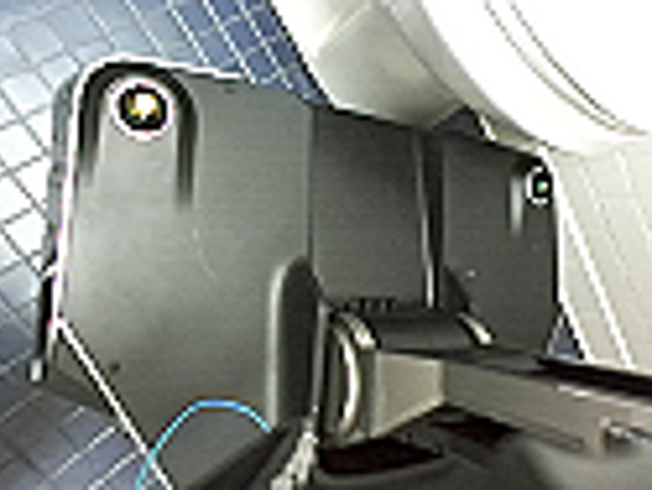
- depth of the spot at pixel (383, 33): 66.2 cm.
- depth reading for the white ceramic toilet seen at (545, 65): 44.4 cm.
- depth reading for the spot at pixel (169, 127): 45.0 cm.
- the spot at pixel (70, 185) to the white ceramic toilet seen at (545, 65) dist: 44.7 cm.
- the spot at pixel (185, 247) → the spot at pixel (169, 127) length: 11.2 cm.
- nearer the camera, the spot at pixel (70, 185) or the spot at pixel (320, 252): The spot at pixel (70, 185).
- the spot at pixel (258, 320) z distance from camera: 46.6 cm.
